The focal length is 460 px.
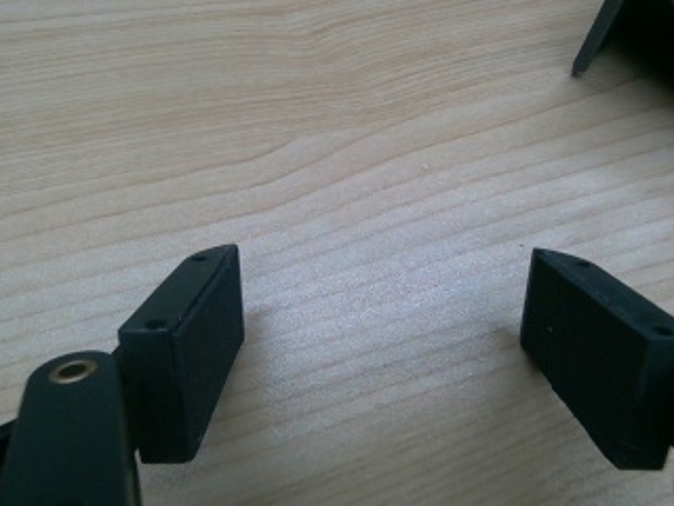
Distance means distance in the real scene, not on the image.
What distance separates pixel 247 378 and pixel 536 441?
0.066 metres

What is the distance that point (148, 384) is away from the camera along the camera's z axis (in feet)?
0.221

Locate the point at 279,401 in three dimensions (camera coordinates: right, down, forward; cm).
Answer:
(-1.3, 3.4, 10.3)

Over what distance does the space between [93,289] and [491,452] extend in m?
0.103

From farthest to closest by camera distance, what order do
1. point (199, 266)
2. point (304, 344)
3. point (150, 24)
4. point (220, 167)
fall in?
point (150, 24) → point (220, 167) → point (304, 344) → point (199, 266)

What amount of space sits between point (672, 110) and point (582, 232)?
0.061 meters

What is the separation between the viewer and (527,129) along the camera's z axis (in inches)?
5.59

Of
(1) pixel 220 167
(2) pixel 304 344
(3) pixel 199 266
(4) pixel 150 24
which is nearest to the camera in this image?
(3) pixel 199 266

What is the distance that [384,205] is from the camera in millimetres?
128

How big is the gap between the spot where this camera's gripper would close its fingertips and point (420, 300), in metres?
0.012

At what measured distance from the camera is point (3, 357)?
4.24 inches

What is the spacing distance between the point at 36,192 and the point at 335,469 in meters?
0.111

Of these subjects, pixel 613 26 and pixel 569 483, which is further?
pixel 613 26

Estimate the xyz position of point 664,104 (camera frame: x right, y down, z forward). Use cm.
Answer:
(10.7, -4.8, 14.7)

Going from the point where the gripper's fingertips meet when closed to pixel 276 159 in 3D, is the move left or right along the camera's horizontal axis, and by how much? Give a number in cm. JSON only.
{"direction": "left", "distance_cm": 2.8}

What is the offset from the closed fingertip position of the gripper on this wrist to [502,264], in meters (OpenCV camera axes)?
(0.033, -0.004, 0.007)

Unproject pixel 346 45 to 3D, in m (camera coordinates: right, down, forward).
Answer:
(0.003, -0.073, 0.160)

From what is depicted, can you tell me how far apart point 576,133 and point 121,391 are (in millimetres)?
142

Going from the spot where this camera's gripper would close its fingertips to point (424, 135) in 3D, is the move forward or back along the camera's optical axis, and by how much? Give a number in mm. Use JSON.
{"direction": "forward", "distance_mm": 27}

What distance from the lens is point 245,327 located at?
11.1cm

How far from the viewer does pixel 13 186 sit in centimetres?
13.1

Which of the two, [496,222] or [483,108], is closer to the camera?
[496,222]

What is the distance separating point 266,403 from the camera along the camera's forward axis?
0.103 meters

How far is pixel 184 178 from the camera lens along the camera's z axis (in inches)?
5.22

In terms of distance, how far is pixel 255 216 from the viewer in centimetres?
12.7

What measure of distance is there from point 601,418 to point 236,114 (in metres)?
0.125

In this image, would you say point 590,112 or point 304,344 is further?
point 590,112
